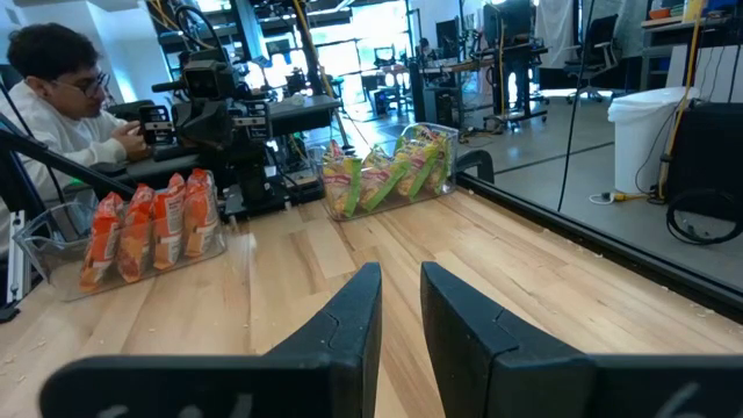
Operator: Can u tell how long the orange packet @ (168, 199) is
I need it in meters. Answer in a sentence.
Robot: The estimate for the length of the orange packet @ (168, 199) is 0.144 meters.
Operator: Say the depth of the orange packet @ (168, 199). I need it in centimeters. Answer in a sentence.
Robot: The orange packet @ (168, 199) has a depth from the camera of 55.4 centimeters.
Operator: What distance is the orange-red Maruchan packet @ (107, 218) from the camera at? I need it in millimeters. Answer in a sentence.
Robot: From the lens, the orange-red Maruchan packet @ (107, 218) is about 529 millimeters away.
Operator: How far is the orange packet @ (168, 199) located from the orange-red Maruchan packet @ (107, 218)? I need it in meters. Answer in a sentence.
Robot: The vector from the orange packet @ (168, 199) to the orange-red Maruchan packet @ (107, 218) has a length of 0.085 meters.
